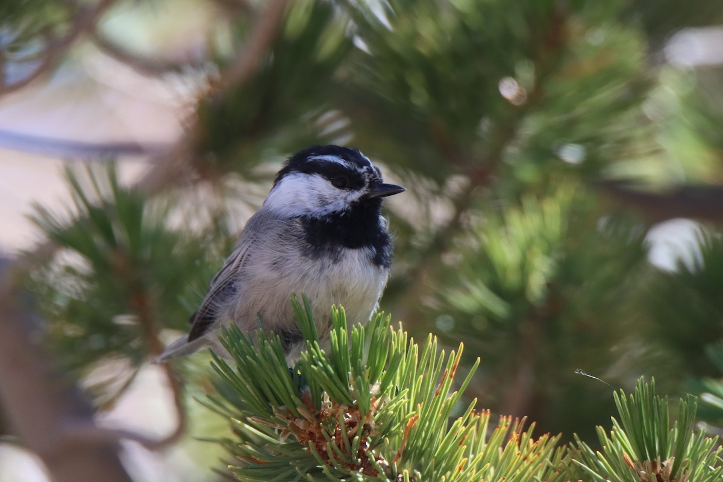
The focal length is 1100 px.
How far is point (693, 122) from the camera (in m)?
0.47
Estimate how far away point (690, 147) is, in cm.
47.5
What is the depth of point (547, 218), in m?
0.37
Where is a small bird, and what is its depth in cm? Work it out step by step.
Pixel: (303, 253)
Endpoints: (159, 362), (379, 171)
Apparent span = sqrt((379 - 159)**2 + (362 - 171)**2) = 291 px
True span ~ 9.6 cm
Distance from the camera = focal length * true span / apparent span = 1100 * 9.6 / 291 = 36.3 cm
